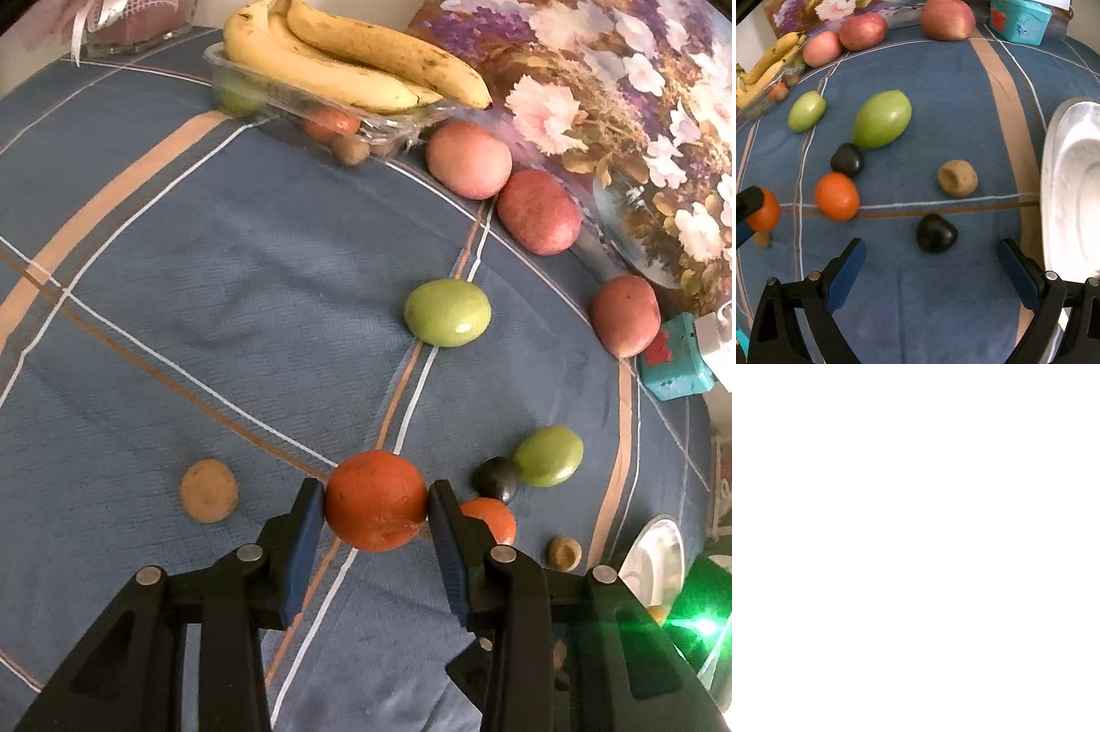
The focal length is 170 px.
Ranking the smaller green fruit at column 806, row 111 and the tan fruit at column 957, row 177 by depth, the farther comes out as the smaller green fruit.
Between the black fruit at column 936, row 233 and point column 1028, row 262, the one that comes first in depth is point column 1028, row 262.
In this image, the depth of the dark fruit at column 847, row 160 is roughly 4.9 inches.
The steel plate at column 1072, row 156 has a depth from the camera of 4.3 inches.
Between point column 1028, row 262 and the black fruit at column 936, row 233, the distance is 2.3 inches.
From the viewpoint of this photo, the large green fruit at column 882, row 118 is 4.6 inches away.
